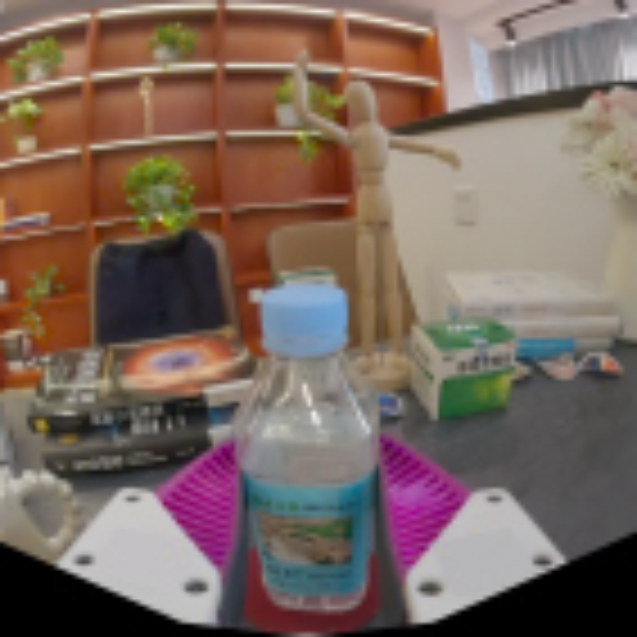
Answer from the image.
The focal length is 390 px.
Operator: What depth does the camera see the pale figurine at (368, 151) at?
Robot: 36.7 centimetres
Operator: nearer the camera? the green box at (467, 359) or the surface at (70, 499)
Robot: The surface at (70, 499)
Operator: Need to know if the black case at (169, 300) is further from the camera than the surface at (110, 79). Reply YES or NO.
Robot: NO
